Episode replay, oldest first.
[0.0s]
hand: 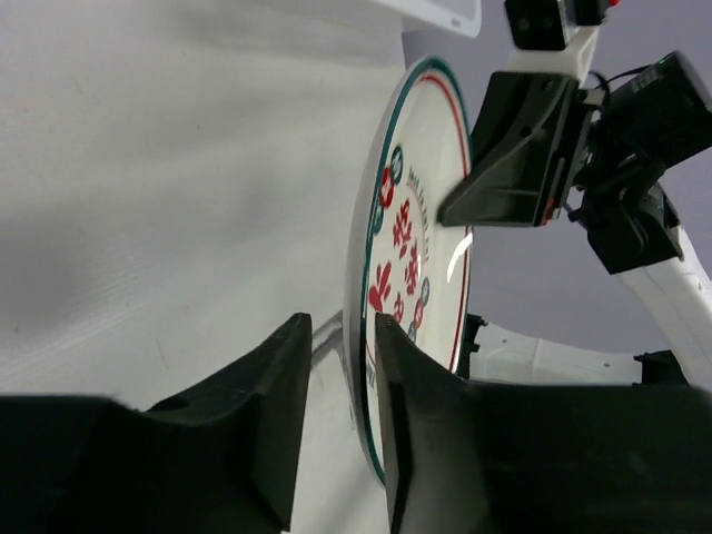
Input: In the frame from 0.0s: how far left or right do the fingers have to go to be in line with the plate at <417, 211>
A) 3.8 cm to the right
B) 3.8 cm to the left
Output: A) 3.8 cm to the right
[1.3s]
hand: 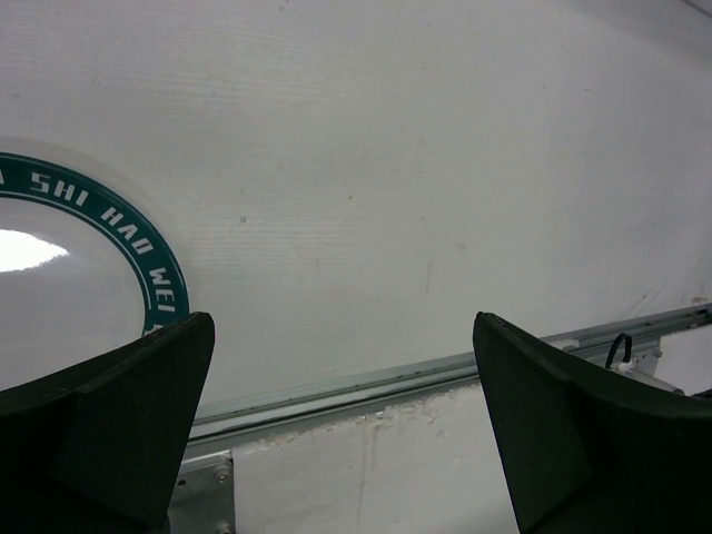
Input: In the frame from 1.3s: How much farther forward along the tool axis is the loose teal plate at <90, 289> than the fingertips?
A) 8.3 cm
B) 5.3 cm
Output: A) 8.3 cm
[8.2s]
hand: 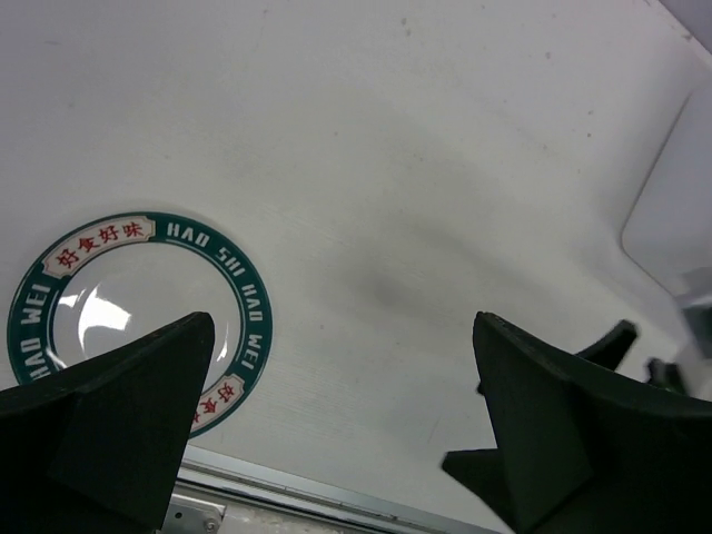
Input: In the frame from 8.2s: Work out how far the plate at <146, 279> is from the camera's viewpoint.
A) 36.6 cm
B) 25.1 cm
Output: A) 36.6 cm
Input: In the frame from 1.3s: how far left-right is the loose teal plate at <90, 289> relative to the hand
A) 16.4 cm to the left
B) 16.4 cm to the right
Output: A) 16.4 cm to the left
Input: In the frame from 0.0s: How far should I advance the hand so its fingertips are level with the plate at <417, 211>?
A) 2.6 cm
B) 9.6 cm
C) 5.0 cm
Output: B) 9.6 cm
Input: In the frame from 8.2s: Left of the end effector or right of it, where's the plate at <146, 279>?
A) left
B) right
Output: A) left
